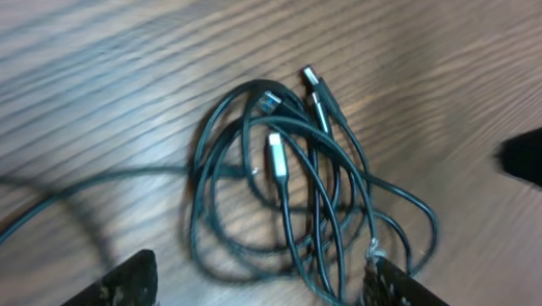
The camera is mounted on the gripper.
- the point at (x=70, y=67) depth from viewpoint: 17cm
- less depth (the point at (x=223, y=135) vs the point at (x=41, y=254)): the point at (x=41, y=254)
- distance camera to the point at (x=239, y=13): 22cm
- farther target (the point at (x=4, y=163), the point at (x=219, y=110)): the point at (x=219, y=110)
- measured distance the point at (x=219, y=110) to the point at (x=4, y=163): 11cm
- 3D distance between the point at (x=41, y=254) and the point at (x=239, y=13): 18cm
